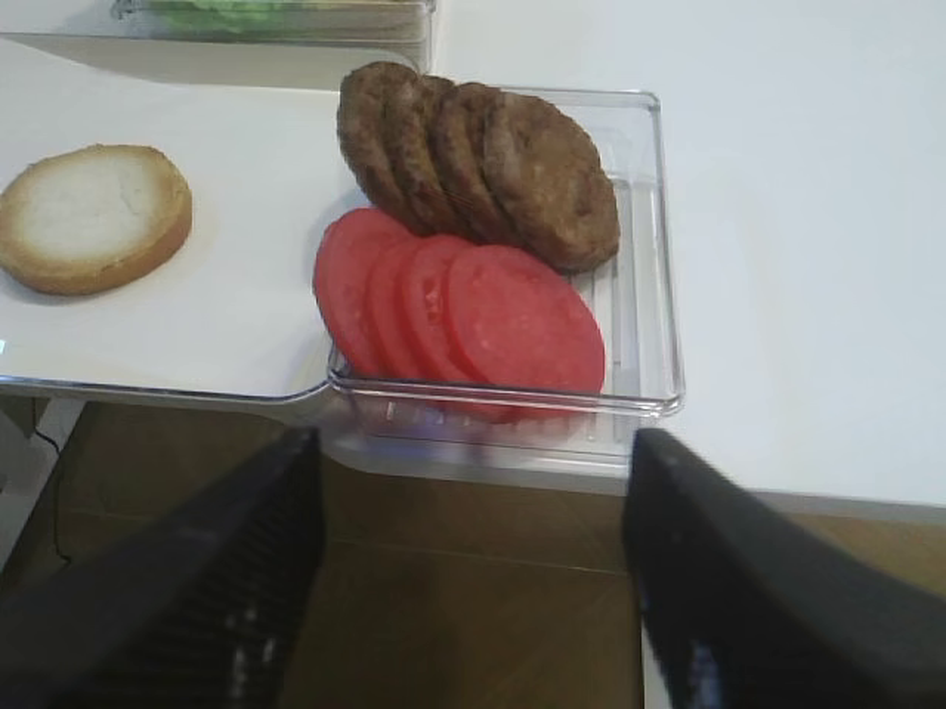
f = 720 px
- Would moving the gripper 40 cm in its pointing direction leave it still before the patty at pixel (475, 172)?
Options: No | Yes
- No
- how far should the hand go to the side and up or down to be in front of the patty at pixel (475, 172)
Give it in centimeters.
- right by 0.1 cm / up by 1.6 cm
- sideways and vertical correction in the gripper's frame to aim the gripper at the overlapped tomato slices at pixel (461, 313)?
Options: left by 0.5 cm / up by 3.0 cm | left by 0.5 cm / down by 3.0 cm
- left by 0.5 cm / down by 3.0 cm
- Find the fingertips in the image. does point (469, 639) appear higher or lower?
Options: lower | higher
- lower
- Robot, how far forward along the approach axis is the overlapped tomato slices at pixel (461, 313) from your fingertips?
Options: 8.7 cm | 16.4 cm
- 16.4 cm
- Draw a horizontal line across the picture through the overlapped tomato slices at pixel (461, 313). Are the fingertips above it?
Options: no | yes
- no
